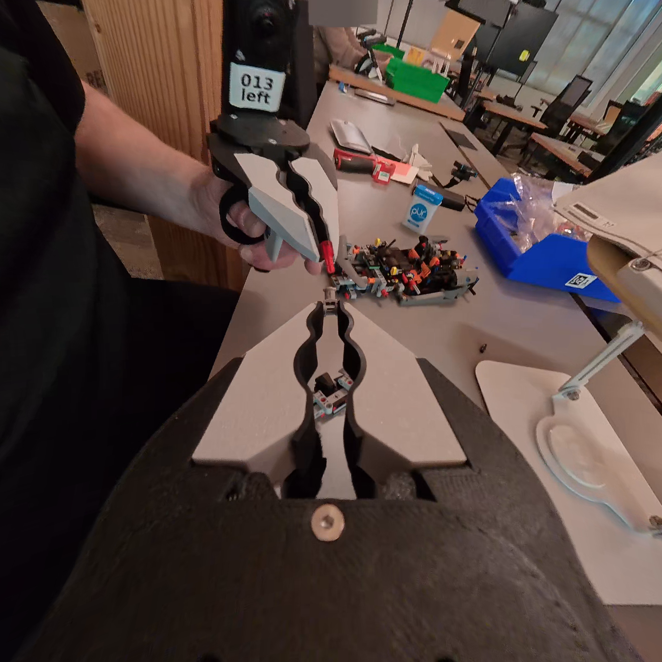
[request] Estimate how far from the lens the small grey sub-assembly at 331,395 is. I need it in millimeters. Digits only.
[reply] 264
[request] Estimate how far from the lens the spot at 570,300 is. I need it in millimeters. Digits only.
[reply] 522
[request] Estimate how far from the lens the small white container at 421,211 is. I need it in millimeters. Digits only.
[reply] 523
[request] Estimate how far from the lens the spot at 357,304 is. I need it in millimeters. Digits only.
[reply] 381
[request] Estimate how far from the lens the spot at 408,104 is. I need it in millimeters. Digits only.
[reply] 1496
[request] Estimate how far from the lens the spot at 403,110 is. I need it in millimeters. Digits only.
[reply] 1357
